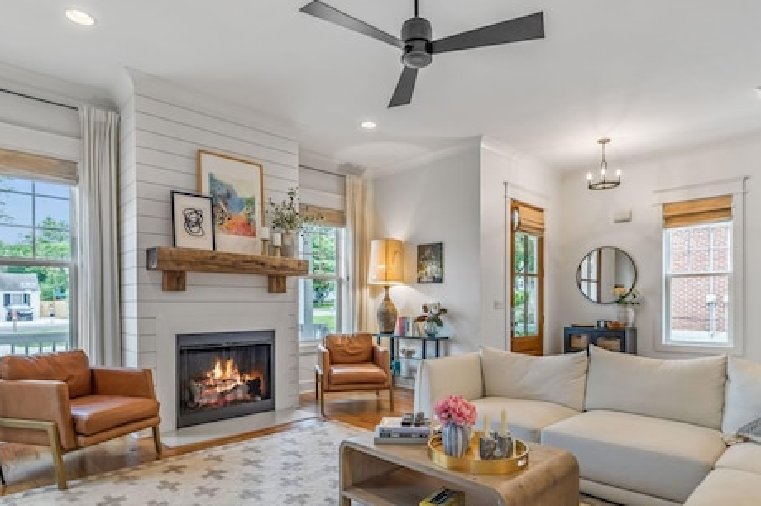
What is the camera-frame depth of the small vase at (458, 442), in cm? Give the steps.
Edges: (455, 424), (455, 457)
Physical span across the view ≈ 14.0 cm
Span in the image = 457 − 424 = 33 px
Focal length ≈ 480 px
Depth = focal length × physical span / span in the image = 480 × 14.0 / 33 = 203.6 cm
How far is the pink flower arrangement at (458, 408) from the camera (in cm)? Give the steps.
Edges: (434, 410), (476, 410)
Physical span across the view ≈ 18.2 cm
Span in the image = 476 − 434 = 42 px
Depth = focal length × physical span / span in the image = 480 × 18.2 / 42 = 208.0 cm
